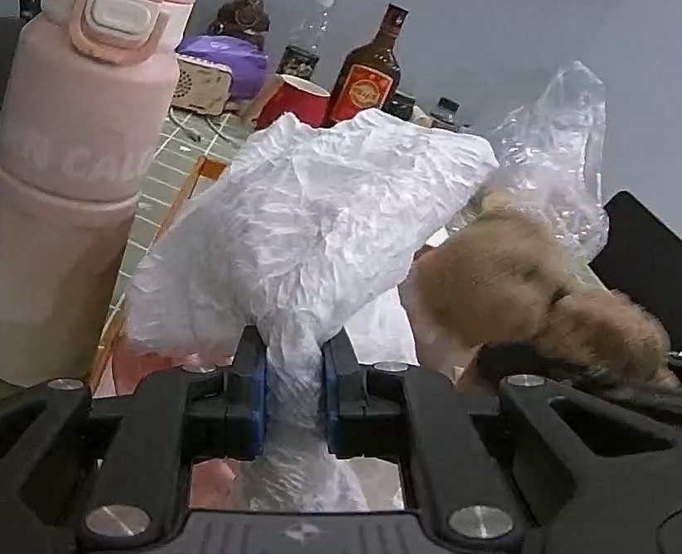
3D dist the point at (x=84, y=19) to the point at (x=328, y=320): 6.7 in
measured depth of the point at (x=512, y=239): 8.8 in
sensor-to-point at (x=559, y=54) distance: 45.0 in
